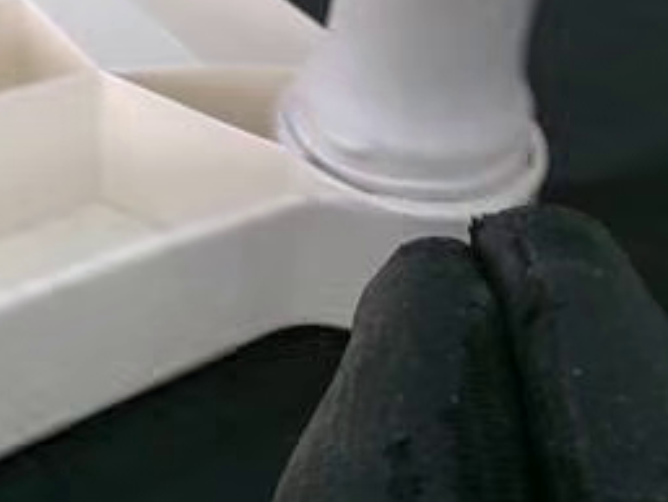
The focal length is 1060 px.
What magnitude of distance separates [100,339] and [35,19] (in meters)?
0.085

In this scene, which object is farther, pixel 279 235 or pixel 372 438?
pixel 279 235

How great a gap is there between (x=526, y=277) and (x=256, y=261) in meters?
0.111

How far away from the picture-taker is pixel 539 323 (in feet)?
0.246

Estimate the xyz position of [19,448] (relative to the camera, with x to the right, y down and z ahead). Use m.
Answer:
(-0.052, 0.032, 0.183)

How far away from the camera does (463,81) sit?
18.8 cm

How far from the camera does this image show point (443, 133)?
193 mm

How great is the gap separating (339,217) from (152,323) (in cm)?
3.8

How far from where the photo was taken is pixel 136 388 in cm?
18.8

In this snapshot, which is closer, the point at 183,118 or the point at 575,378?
the point at 575,378

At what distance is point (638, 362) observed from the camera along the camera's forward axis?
0.070m

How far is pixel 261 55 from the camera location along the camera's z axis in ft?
0.854

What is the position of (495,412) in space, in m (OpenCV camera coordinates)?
(0.011, 0.010, 0.070)

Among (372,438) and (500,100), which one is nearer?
(372,438)

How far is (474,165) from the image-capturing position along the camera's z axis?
0.645ft

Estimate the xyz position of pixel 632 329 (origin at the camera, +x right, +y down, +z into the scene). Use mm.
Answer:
(21, 5, 73)

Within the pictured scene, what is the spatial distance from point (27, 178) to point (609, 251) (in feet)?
0.501

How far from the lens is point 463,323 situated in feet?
0.253

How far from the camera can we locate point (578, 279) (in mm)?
79

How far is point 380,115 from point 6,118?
2.81 inches
